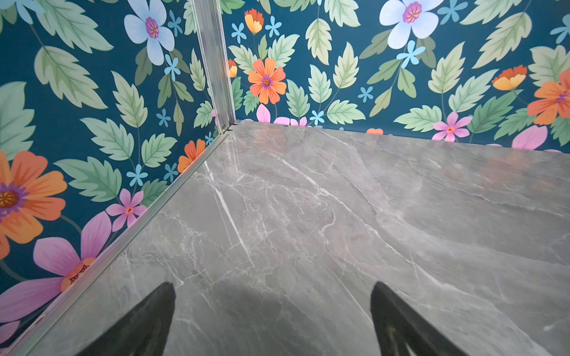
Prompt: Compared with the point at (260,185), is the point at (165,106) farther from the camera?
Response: yep

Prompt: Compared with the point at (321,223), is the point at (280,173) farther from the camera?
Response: yep

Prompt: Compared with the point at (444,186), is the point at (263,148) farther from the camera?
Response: yep

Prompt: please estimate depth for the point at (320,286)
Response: 18.5 centimeters

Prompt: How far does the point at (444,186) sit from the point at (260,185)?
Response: 25.9 centimeters

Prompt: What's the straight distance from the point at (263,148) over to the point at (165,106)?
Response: 18.4 centimeters

